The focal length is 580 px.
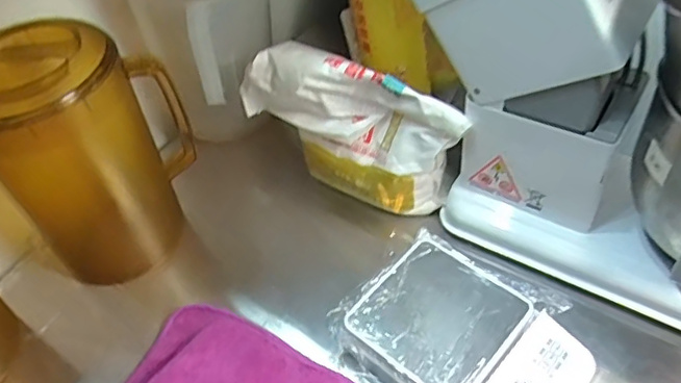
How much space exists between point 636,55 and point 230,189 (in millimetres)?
708

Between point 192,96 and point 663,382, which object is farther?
point 192,96

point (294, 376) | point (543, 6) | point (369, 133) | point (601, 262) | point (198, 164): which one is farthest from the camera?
point (198, 164)

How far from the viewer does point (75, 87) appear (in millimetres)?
595

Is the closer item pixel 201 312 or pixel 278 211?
pixel 201 312

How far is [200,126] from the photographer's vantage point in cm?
91.9

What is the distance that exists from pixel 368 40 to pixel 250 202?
0.447 m

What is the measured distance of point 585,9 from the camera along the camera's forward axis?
1.644ft

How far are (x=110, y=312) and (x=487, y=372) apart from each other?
1.585ft

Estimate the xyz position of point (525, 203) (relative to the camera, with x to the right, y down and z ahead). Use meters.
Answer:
(0.220, 0.014, 0.694)

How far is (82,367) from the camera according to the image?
0.765 meters

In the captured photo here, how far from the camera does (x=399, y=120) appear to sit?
70.6cm

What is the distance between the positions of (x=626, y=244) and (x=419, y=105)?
280mm

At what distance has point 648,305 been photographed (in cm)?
63.8

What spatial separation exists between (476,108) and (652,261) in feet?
0.832

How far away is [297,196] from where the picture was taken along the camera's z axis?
1049mm

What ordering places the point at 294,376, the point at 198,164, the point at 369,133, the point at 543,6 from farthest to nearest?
the point at 198,164 → the point at 369,133 → the point at 294,376 → the point at 543,6

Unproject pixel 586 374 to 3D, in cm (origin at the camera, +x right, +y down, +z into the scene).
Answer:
(25.0, 18.6, 59.3)

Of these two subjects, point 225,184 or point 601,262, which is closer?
point 601,262

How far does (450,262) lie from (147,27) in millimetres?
502

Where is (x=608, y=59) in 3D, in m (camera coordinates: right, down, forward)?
(0.241, -0.119, 0.525)

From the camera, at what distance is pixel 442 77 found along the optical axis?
825mm

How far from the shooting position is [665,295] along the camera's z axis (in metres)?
0.624
